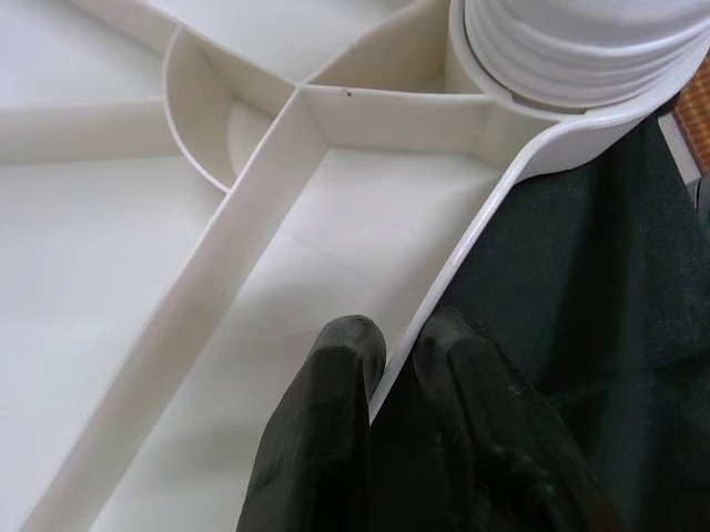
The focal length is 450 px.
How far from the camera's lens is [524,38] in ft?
0.287

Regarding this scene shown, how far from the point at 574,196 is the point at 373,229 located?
56 millimetres

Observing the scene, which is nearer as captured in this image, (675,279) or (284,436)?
(284,436)

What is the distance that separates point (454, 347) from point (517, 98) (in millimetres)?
61

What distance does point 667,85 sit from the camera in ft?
0.311

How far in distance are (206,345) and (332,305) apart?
0.039 meters

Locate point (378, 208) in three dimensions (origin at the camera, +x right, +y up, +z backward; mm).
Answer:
(5, 17, -132)

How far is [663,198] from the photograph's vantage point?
4.69 inches

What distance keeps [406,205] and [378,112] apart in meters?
0.027

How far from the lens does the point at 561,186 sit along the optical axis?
128 mm

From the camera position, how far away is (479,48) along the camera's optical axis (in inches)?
3.98

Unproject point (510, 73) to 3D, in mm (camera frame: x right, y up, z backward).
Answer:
(32, 41, -97)

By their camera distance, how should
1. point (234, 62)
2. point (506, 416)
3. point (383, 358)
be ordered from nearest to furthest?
point (506, 416) < point (383, 358) < point (234, 62)

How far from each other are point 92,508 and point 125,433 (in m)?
0.023

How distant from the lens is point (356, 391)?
0.068 metres

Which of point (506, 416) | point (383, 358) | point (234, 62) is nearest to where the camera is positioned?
point (506, 416)

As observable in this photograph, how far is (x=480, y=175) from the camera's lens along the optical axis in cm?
12.4

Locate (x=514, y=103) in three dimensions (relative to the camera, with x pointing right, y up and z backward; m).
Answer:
(0.034, 0.036, -0.101)

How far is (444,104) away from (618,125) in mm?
38

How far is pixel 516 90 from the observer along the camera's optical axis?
0.327 ft

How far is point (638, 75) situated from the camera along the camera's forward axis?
0.089 meters

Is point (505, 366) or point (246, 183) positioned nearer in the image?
point (505, 366)

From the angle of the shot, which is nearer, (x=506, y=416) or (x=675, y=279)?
(x=506, y=416)
